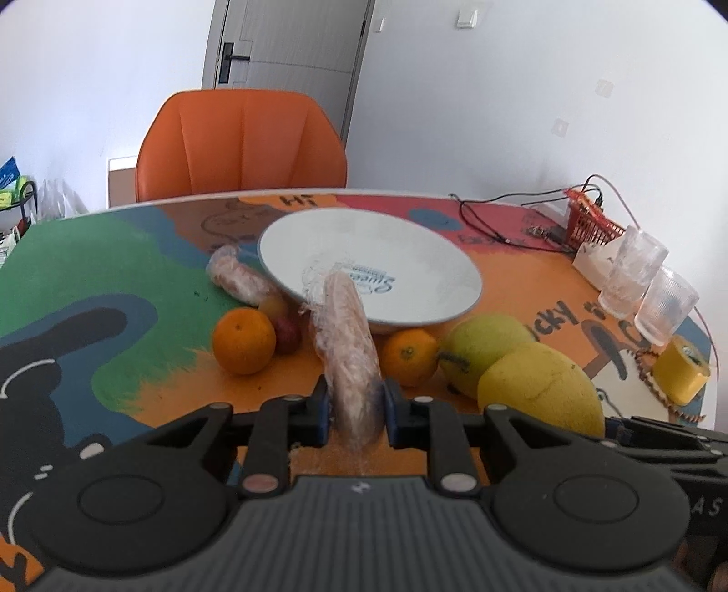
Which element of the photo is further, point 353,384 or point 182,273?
point 182,273

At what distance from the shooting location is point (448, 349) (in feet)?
0.68

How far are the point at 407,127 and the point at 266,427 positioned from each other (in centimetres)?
158.1

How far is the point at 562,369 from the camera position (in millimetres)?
146

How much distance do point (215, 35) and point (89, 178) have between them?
100.2 cm

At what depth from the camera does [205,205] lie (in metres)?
0.43

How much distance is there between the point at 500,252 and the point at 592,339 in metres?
0.20

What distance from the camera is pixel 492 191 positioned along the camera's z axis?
1068mm

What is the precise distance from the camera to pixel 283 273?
0.26 metres

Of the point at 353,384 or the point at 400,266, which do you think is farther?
the point at 400,266

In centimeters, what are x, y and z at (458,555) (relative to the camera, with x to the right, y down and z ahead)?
(1.6, 4.0, 4.1)

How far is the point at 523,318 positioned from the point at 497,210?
437mm

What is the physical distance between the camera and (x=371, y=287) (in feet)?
1.04

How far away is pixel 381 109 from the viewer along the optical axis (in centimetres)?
154.2

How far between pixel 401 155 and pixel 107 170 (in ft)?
5.00

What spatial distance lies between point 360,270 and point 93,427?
10.74 inches

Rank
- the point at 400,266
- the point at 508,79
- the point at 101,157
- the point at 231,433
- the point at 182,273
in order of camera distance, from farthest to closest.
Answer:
the point at 101,157 > the point at 508,79 > the point at 400,266 > the point at 182,273 > the point at 231,433

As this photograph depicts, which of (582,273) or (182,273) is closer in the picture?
(182,273)

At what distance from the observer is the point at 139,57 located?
1065 millimetres

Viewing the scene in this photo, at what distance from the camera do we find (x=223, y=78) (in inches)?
53.80

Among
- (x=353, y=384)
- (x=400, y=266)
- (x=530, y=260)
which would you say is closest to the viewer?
(x=353, y=384)

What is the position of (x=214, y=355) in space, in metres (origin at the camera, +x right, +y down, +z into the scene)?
(-0.092, 0.033, 0.199)

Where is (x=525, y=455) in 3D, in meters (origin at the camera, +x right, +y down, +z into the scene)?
(0.038, 0.035, 0.066)
